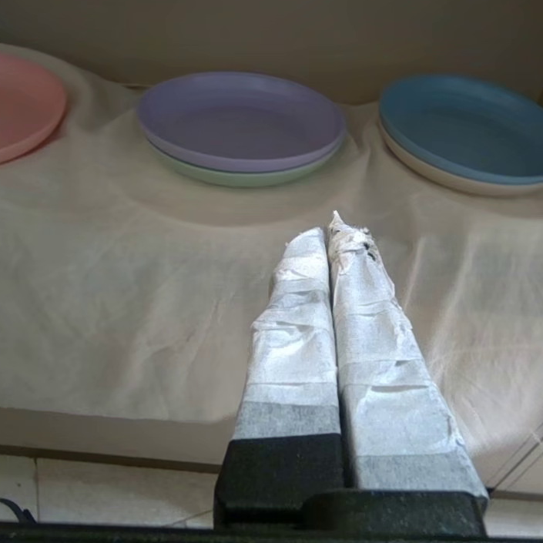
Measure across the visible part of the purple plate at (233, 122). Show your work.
Physical span ~ 18.6 cm
Edge pixels: (140, 122), (344, 122)
Span in the image = 344 - 140 = 204 px
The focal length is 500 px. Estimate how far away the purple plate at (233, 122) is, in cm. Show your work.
Distance = focal length * physical span / span in the image = 500 * 18.6 / 204 = 45.6 cm
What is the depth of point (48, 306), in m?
0.44
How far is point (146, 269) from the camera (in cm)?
39.9
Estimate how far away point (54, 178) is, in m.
0.42
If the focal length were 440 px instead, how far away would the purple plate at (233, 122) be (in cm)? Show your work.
Distance = focal length * physical span / span in the image = 440 * 18.6 / 204 = 40.1 cm
